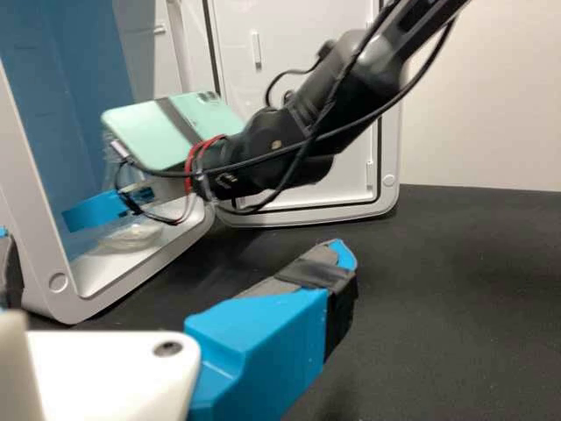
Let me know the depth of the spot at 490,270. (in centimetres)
41.8 cm
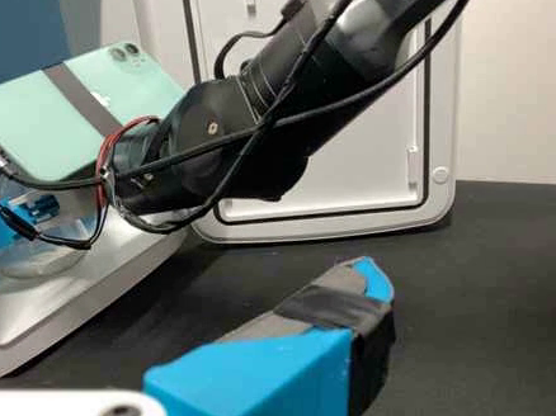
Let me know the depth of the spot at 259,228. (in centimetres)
55.5 cm
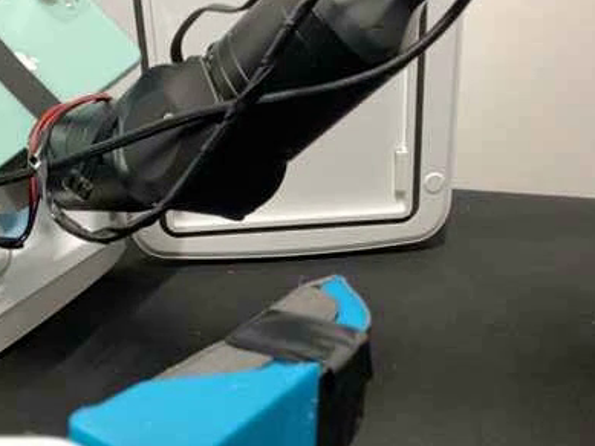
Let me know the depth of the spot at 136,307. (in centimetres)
49.4 cm
